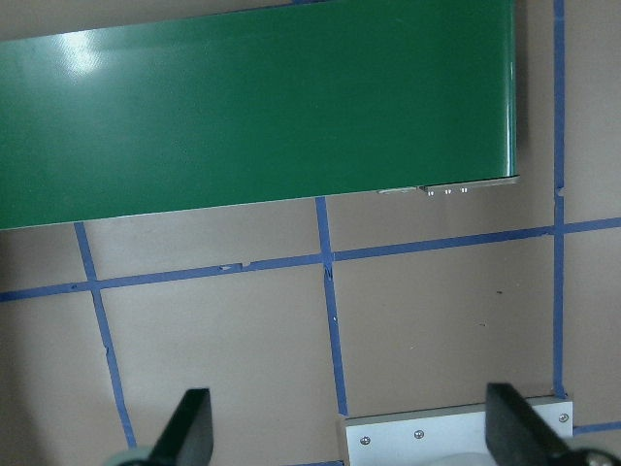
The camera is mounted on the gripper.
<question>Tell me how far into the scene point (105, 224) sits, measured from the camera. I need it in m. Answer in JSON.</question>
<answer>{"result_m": 0.456}</answer>
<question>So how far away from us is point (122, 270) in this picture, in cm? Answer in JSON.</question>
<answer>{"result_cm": 46.8}</answer>
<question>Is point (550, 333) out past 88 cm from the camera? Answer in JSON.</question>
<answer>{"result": false}</answer>
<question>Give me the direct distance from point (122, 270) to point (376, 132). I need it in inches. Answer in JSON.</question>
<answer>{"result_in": 11.6}</answer>
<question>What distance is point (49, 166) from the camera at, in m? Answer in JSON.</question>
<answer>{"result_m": 0.375}</answer>
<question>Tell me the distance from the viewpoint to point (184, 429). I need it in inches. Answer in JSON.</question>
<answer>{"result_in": 4.7}</answer>
